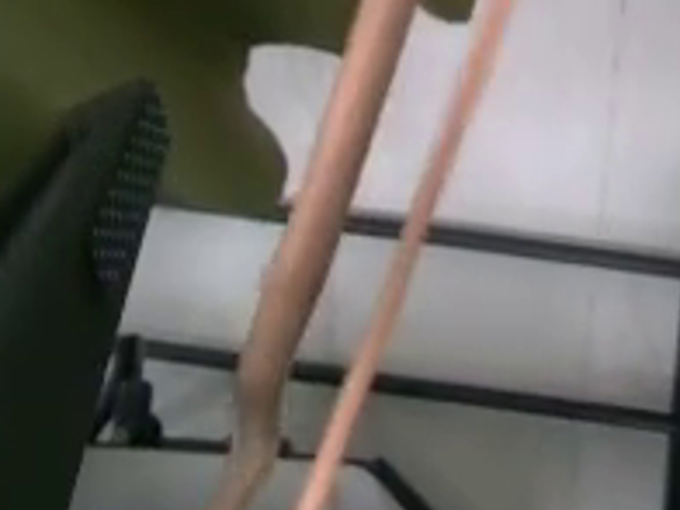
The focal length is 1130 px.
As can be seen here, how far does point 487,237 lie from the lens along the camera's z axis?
105.5cm

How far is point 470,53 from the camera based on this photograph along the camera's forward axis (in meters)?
1.09

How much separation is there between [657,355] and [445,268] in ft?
0.70

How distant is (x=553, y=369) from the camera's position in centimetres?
103.3

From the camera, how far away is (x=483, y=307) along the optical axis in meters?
1.05

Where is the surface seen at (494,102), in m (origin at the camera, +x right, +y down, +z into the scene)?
(0.152, -0.150, 1.089)

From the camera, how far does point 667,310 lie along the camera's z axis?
1027 mm

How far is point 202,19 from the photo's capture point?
512 mm

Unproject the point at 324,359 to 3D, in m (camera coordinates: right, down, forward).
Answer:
(-0.011, 0.095, 1.062)

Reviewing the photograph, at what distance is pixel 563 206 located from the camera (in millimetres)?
1064

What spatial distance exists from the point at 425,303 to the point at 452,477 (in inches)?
6.24

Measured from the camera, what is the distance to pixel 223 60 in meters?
0.56

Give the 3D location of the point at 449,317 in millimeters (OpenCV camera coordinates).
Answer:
(104, 58, 1052)

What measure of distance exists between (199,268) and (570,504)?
15.97 inches

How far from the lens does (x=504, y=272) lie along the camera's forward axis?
3.450 feet

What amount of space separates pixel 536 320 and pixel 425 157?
18.9cm
